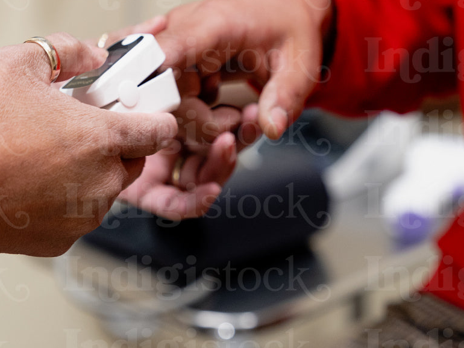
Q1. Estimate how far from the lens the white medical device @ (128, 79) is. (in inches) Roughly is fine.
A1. About 21 in

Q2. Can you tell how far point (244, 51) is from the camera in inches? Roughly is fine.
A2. About 26 in

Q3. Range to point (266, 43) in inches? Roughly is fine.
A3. About 26 in

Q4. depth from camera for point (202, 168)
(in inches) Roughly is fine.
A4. About 25 in

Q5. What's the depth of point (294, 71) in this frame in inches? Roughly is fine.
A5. About 26 in

